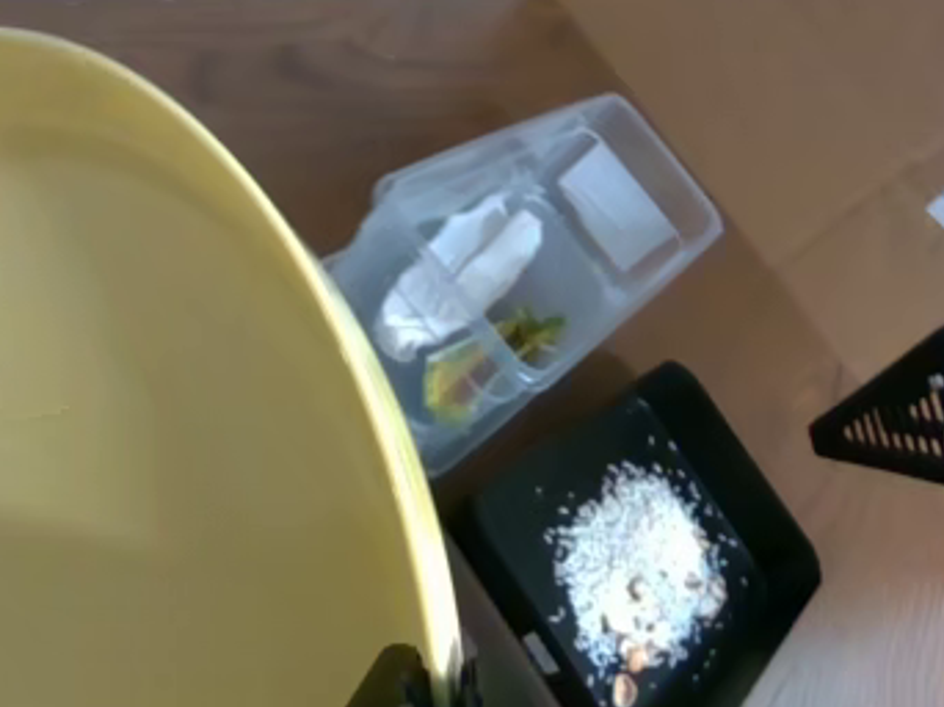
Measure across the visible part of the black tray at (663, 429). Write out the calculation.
Actual span ≈ 19.1 cm
Edges: (560, 437), (738, 704)
Span in pixels = √((738 − 560)² + (704 − 437)²) = 321 px
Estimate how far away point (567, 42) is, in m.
0.928
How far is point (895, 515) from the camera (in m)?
0.832
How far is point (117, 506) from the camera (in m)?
0.154
